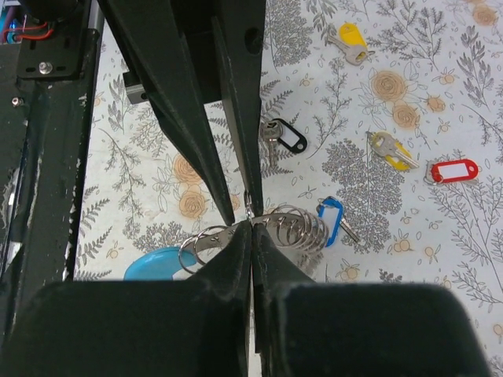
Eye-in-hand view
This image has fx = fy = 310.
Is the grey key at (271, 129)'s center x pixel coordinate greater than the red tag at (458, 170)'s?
no

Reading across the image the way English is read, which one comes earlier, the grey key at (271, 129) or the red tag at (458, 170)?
the grey key

